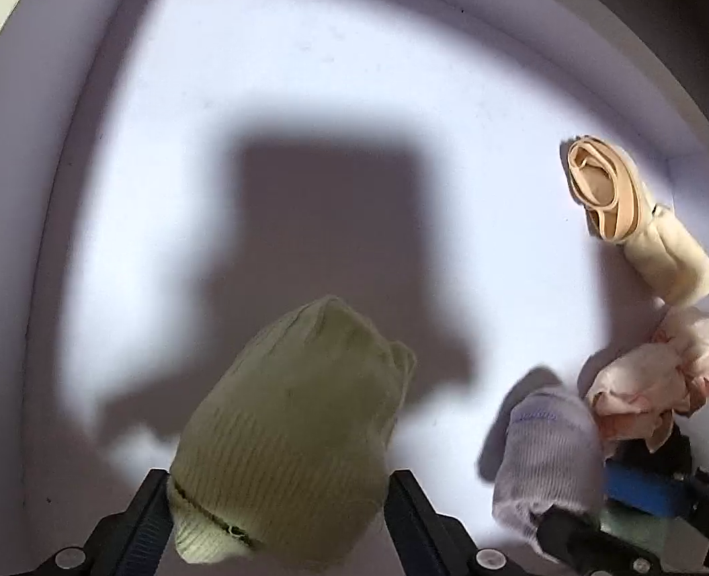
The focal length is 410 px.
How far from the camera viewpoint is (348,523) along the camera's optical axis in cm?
9.7

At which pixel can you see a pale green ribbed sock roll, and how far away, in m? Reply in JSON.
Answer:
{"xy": [289, 435], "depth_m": 0.096}

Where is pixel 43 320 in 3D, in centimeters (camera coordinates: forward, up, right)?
(13.4, -0.8, -12.6)

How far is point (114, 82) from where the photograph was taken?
156 millimetres

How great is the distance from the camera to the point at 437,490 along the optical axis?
0.19 m

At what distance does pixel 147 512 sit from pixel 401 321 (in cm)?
14.0

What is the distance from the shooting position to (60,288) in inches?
5.45

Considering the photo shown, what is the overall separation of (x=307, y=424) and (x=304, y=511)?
0.02 meters

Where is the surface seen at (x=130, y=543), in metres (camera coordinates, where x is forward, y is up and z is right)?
(0.063, -0.052, -0.045)

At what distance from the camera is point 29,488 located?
0.12 metres

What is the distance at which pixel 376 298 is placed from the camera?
0.620ft

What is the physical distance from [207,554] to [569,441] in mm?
180

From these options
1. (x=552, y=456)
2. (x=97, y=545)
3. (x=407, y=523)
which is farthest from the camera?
(x=552, y=456)

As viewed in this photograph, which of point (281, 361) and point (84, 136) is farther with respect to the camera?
point (84, 136)

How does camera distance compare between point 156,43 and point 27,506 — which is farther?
point 156,43

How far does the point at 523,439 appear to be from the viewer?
0.637ft

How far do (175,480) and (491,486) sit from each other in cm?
18.5

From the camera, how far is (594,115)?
0.965 feet
